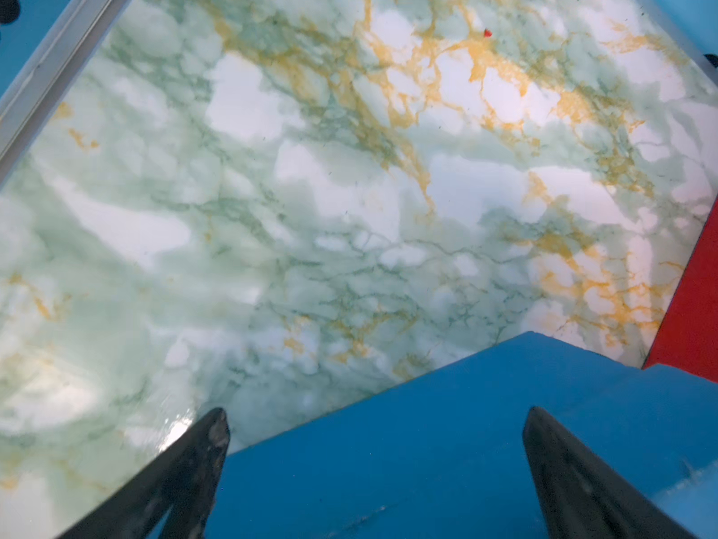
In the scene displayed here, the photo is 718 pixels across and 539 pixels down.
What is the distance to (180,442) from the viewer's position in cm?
8.6

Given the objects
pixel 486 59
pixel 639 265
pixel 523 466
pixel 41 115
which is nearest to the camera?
pixel 523 466

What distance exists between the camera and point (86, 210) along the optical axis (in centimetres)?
15.6

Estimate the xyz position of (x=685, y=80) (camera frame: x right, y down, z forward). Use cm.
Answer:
(27.0, -14.6, 23.1)

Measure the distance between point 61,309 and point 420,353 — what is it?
0.643 feet

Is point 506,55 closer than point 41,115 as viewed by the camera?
No

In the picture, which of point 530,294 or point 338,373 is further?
point 530,294

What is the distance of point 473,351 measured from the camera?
20.6cm

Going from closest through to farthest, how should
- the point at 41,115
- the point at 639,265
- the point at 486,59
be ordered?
the point at 41,115, the point at 486,59, the point at 639,265

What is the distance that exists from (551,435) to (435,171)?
0.496 feet

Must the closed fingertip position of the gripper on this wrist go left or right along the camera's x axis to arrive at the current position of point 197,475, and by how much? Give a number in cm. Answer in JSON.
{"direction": "left", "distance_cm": 5.0}

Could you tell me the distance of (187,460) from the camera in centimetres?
8.6

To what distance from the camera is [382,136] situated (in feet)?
0.603

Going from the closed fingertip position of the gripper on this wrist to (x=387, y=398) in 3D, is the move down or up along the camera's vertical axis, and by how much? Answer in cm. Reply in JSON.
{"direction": "down", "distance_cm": 2.5}

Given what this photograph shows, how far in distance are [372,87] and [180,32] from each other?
0.107 metres

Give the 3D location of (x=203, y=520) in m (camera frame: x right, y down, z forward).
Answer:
(-0.046, 0.070, 0.096)

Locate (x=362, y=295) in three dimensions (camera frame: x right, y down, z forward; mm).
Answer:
(3, 14, 188)

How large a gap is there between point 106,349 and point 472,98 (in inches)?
9.98

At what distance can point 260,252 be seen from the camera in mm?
174

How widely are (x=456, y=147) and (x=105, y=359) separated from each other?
9.07 inches

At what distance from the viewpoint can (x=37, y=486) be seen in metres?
0.161

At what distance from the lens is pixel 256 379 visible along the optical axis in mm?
178

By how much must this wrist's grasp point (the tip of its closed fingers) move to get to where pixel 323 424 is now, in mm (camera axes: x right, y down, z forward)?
(-23, 36, 79)

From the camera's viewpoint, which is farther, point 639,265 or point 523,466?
point 639,265

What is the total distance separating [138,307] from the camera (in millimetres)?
164

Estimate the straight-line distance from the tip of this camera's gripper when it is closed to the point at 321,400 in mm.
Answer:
97
